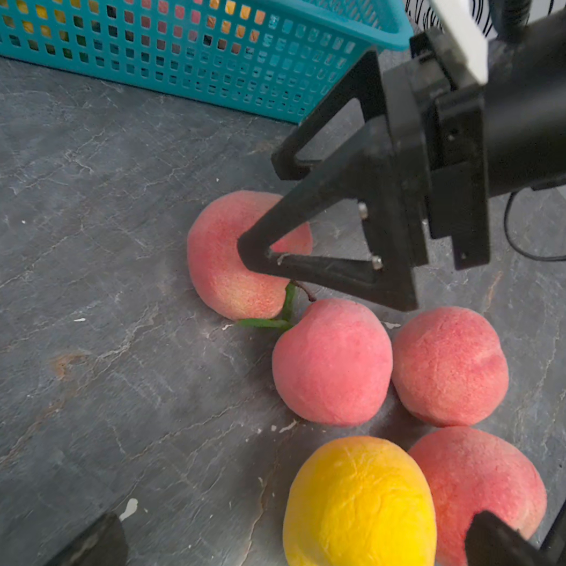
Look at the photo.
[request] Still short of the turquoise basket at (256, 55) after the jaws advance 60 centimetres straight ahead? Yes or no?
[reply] No.
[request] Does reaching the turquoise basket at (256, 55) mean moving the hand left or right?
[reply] The turquoise basket at (256, 55)? left.
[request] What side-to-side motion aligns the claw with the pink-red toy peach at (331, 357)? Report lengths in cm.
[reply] Close to 2.0 centimetres right.
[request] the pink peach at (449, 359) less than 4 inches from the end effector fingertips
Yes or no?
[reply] No.
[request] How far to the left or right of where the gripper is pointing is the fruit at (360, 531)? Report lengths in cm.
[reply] Maybe 2.8 centimetres right.
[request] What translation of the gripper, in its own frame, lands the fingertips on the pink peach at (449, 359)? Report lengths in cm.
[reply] The fingertips will meet the pink peach at (449, 359) after a gripper-frame move of 9.7 centimetres right, 3.3 centimetres down and 13.0 centimetres forward.
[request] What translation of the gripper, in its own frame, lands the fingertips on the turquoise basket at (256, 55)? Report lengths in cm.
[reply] You'd move 3.0 centimetres left, 13.7 centimetres up and 28.0 centimetres forward.
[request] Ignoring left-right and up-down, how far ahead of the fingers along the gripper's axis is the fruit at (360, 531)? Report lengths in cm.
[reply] About 3.7 centimetres, forward only.
